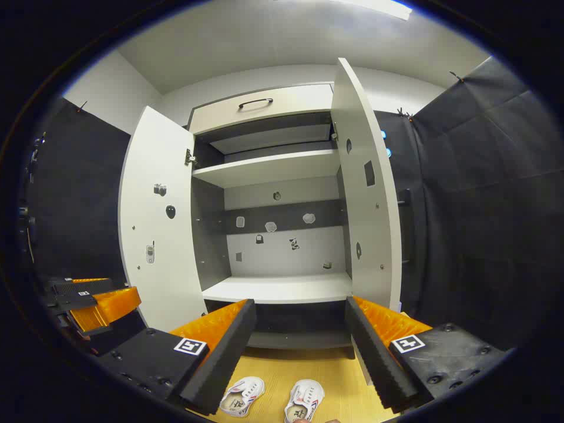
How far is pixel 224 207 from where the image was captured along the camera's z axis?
0.815m

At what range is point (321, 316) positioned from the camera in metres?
0.634

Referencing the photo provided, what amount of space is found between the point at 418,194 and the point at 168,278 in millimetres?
1253

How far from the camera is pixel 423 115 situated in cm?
83.1

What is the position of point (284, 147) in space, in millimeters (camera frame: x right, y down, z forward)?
(8, -322, 792)

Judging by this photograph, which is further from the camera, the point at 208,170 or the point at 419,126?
the point at 419,126

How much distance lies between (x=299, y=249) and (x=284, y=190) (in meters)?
0.286

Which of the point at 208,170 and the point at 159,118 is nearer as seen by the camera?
the point at 159,118

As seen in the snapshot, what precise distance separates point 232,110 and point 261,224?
1.734 feet

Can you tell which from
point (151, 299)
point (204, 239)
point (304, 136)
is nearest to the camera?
point (151, 299)

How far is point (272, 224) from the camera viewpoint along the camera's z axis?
779mm

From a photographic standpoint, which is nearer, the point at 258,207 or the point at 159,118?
the point at 159,118

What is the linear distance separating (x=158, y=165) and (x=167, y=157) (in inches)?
2.00

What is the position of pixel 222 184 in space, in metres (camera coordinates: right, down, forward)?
(-0.253, -0.128, 0.757)

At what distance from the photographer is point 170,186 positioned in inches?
17.69

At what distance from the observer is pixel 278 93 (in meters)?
0.547

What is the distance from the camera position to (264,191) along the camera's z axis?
2.614 ft

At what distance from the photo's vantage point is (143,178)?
1.124 ft

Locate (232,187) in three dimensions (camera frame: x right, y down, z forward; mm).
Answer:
(-224, -126, 827)

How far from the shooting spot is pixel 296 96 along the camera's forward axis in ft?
1.747

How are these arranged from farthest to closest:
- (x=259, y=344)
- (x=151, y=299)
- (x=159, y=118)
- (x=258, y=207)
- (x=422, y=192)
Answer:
(x=422, y=192)
(x=258, y=207)
(x=259, y=344)
(x=159, y=118)
(x=151, y=299)

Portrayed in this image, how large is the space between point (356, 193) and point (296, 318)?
2.037ft

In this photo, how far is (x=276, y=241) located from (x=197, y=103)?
1.572m
